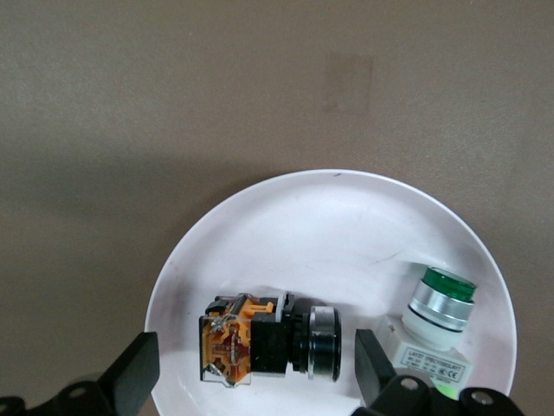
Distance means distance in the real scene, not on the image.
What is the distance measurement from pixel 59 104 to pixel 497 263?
0.246 m

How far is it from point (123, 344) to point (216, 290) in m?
0.064

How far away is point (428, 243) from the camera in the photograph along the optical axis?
0.174 m

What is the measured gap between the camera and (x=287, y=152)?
173mm

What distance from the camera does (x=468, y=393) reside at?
99mm

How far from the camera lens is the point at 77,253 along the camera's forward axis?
0.182 metres

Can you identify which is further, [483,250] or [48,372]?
[48,372]

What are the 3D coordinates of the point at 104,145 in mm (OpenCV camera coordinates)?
(-92, -35, 174)

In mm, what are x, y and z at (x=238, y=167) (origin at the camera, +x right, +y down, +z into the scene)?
(-21, -23, 175)

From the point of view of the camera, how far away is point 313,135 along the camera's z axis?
0.172 metres

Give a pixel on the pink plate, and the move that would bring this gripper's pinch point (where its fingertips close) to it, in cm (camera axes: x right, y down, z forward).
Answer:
[330,235], offset (3.7, -5.0, 1.3)

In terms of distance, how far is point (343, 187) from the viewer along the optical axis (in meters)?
0.171

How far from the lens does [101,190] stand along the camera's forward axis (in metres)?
0.177

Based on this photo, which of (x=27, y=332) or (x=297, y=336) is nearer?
(x=297, y=336)

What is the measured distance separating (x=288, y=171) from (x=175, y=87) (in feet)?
0.235

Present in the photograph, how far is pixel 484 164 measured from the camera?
17.3 cm

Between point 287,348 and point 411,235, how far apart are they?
8.5 centimetres
